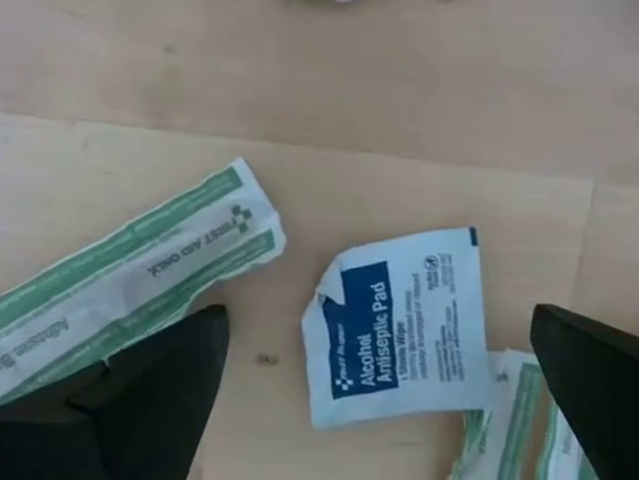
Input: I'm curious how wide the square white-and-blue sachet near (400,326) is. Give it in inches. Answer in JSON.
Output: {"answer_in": 1.9}
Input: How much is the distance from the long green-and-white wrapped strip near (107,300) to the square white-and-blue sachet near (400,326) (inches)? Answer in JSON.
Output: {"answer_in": 2.8}
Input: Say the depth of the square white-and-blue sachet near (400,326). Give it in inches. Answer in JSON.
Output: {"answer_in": 4.5}
